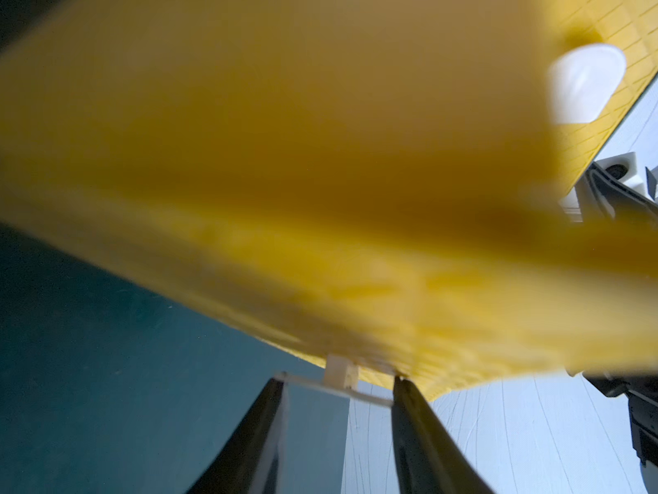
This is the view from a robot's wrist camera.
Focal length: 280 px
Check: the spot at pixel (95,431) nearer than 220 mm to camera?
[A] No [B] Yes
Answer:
B
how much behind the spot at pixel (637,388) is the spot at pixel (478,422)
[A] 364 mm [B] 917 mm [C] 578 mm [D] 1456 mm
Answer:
A
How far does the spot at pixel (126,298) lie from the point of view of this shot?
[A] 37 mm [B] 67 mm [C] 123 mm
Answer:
C
